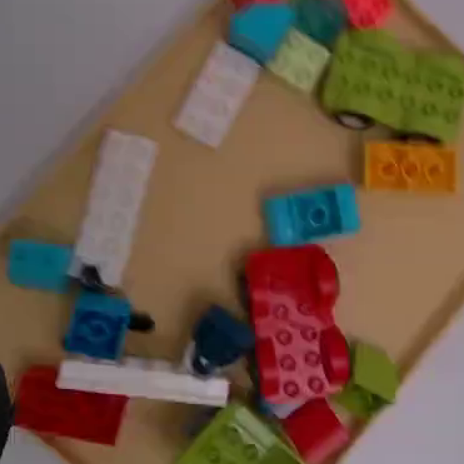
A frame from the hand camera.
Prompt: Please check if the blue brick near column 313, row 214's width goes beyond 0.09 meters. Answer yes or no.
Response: No

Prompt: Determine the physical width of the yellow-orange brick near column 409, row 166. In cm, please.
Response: Approx. 3.1 centimeters

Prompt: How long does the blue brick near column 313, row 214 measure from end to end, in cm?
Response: Approx. 6.2 centimeters

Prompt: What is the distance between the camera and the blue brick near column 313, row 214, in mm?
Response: Approx. 317 millimeters

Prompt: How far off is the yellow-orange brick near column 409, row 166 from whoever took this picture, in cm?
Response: Approx. 32.4 centimeters

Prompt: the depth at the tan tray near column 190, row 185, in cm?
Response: Approx. 32.6 centimeters

